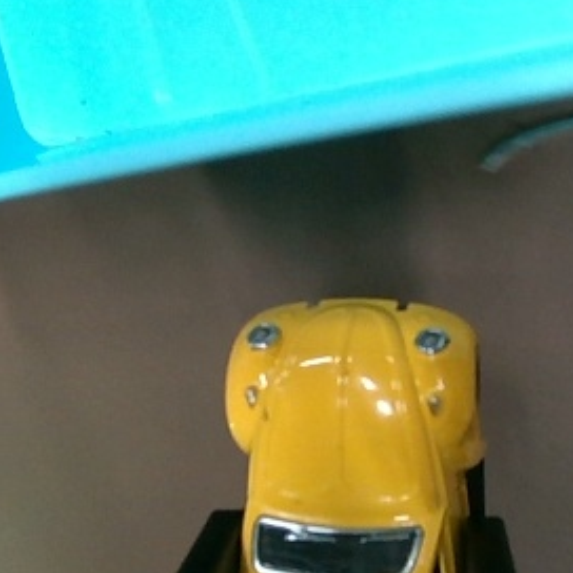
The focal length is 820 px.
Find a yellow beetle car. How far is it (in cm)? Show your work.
Pixel: (350, 392)
Opposite edges: (243, 537), (458, 537)
Apparent size = 458 − 243 = 215 px
Physical size ≈ 3.7 cm
Depth = focal length × physical size / apparent size = 820 × 3.7 / 215 = 14.1 cm
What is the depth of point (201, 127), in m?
0.21
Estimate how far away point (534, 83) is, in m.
0.18
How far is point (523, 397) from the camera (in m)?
0.23
